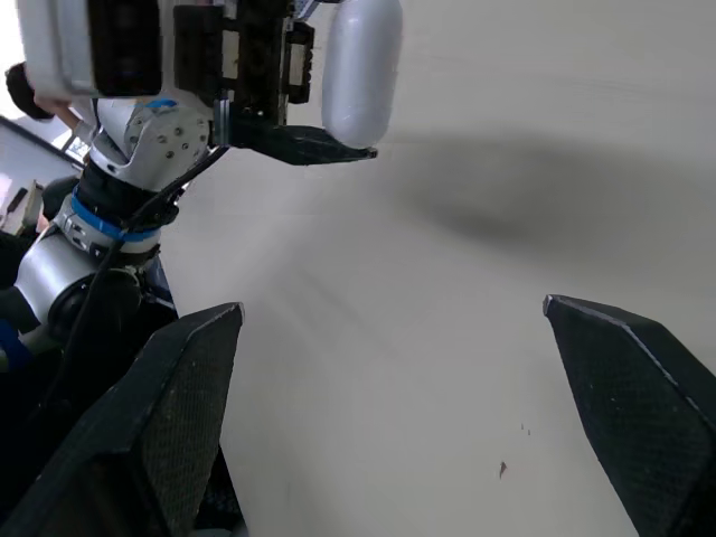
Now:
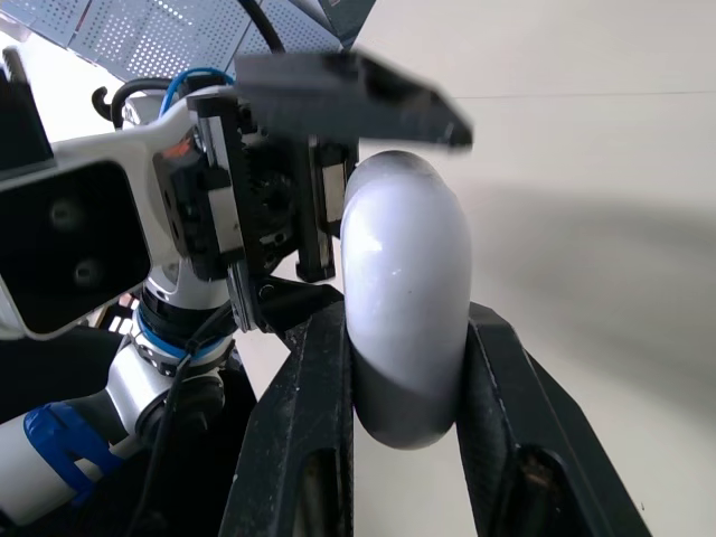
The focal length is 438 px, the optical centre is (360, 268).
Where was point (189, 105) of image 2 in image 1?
out of view
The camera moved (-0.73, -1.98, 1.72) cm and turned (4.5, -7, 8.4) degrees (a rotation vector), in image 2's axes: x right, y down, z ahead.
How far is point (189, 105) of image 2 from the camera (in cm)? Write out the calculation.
In image 1: out of view, so can't triangulate
Estimated depth: about 12.5 cm
